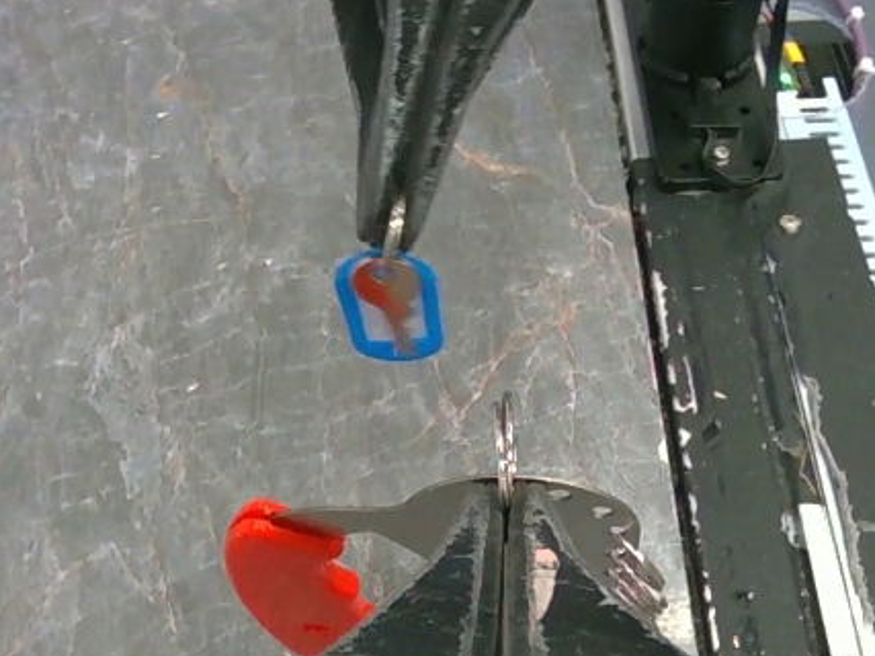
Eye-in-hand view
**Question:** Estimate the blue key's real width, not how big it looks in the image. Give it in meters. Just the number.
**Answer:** 0.020

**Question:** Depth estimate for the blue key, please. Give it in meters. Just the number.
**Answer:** 0.182

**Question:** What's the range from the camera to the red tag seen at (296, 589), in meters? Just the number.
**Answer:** 0.179

